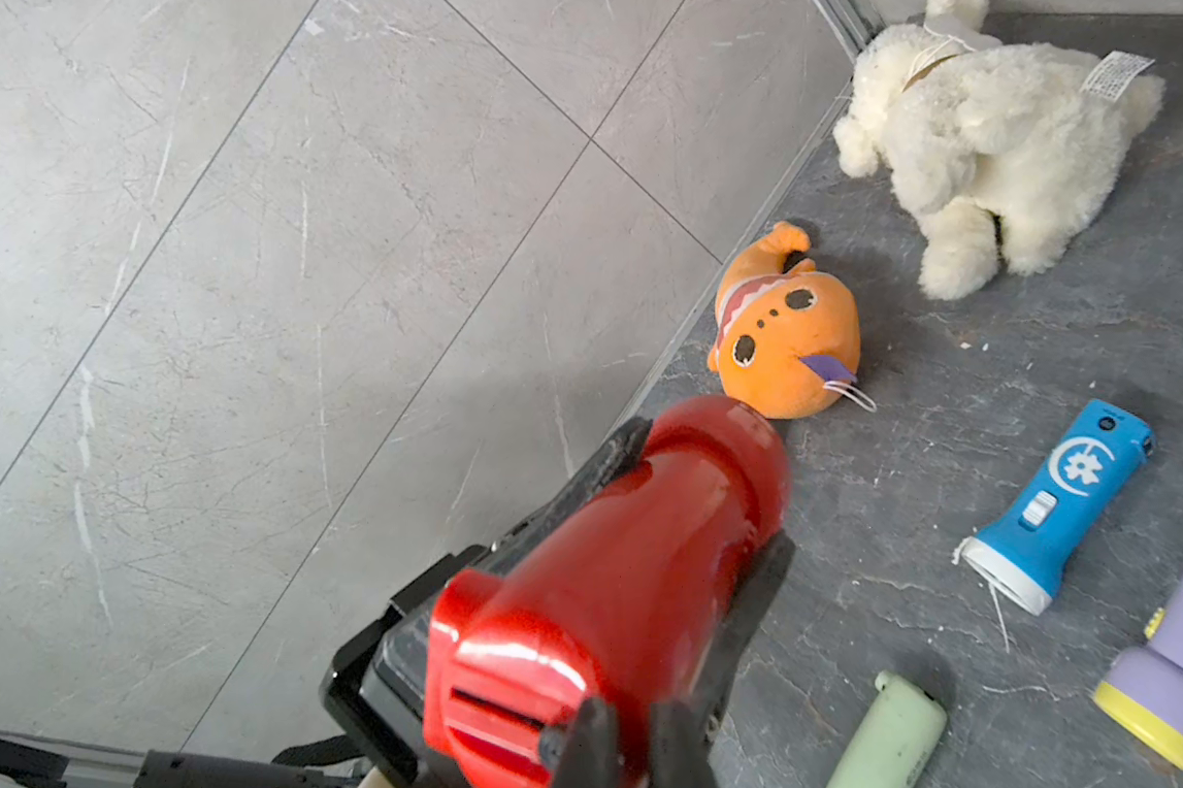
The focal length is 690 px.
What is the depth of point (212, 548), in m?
0.657
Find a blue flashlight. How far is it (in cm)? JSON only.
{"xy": [1063, 500], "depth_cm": 38.0}
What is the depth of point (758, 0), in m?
0.715
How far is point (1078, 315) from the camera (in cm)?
45.1
